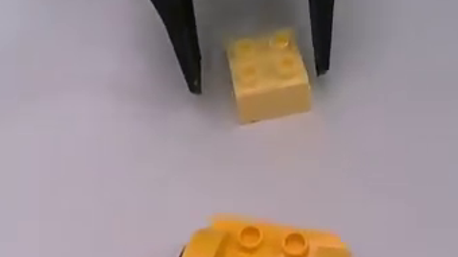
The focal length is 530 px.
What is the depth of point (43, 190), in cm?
24.7
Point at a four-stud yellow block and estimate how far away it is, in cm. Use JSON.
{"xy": [268, 71], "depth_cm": 23.1}
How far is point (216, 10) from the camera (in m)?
0.287
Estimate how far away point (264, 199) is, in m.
0.220
